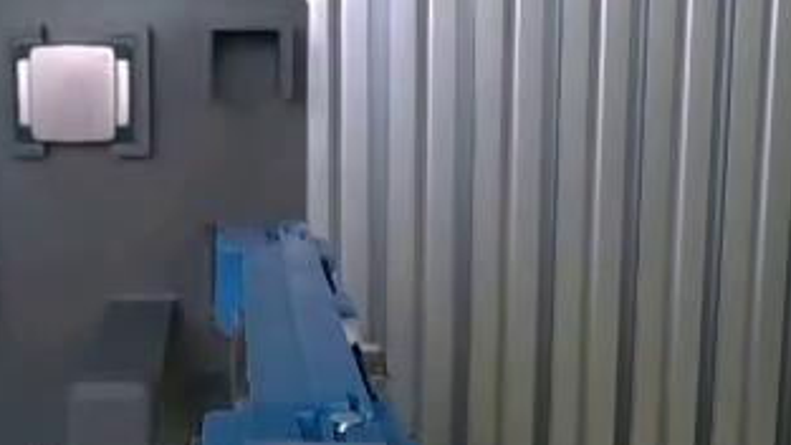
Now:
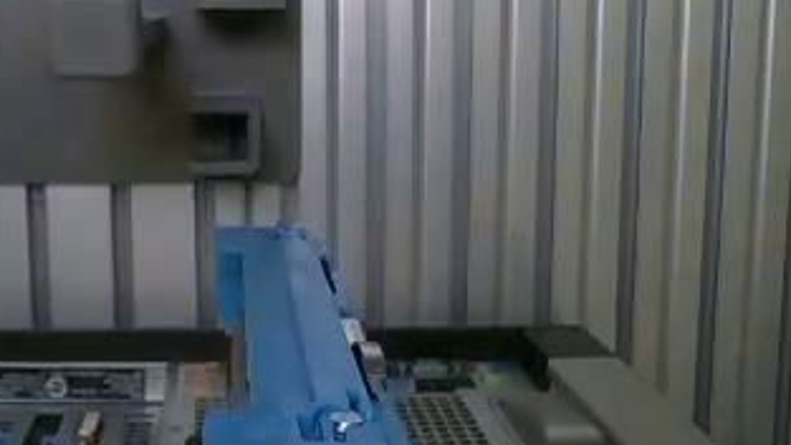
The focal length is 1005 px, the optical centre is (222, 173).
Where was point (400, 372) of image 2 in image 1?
out of view
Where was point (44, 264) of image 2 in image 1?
out of view
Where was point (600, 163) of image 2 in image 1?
[592, 428]
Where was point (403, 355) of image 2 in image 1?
out of view
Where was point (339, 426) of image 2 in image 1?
on the gripper
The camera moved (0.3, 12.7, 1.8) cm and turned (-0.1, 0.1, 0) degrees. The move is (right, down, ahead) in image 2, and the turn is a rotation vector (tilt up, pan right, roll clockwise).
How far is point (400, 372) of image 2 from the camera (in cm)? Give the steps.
Match in image 1: out of view, so can't triangulate
Depth ~ 43.8 cm
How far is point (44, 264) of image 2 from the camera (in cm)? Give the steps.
Match in image 1: out of view, so can't triangulate
Depth ~ 46.9 cm
